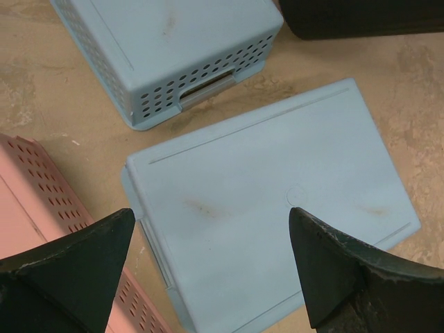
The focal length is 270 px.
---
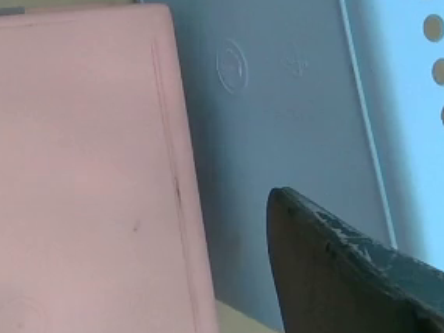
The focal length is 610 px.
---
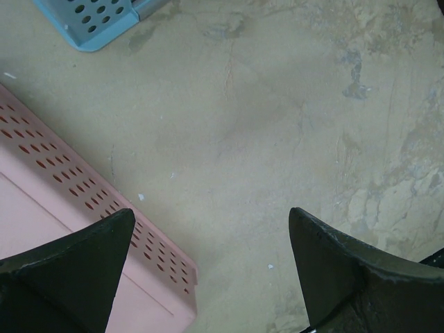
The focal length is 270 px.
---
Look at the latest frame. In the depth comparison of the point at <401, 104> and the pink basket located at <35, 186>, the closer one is the pink basket located at <35, 186>.
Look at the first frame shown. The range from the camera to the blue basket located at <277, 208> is 25.6 cm.
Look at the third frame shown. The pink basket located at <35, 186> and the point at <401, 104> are 38.7 cm apart.
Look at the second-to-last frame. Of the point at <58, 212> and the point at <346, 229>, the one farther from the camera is the point at <58, 212>.
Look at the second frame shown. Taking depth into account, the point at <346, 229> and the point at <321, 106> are 11.5 cm apart.
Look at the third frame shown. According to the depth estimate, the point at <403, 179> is 34.1 cm from the camera.
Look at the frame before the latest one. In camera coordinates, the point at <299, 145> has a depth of 24.8 cm.
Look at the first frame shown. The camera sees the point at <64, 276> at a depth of 8.4 cm.
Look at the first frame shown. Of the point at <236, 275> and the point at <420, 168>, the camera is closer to the point at <236, 275>.
